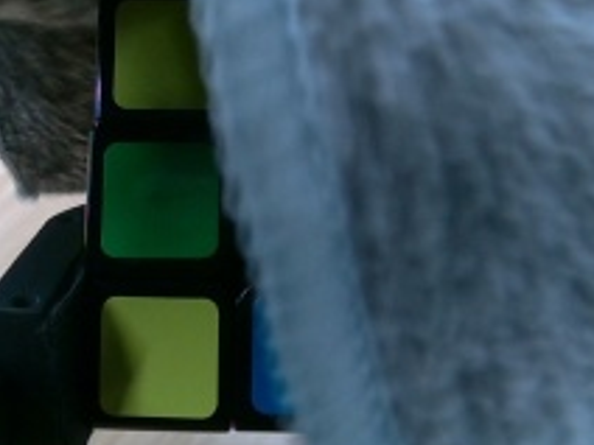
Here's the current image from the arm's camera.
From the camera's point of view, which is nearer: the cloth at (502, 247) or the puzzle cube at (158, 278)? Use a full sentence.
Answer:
Of the cloth at (502, 247) and the puzzle cube at (158, 278), nearest the camera position is the cloth.
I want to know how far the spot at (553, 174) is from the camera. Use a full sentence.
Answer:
The picture puts the spot at (553, 174) at a depth of 7.1 cm.
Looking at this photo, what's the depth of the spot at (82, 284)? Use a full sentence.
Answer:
As far as I can tell, the spot at (82, 284) is 8.8 cm from the camera.
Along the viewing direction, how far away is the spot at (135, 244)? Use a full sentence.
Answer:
Looking through the camera, the spot at (135, 244) is about 8.9 cm away.
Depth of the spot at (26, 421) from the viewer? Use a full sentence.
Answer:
Looking through the camera, the spot at (26, 421) is about 7.9 cm away.
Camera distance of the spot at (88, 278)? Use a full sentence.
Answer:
The depth at the spot at (88, 278) is 8.9 cm.
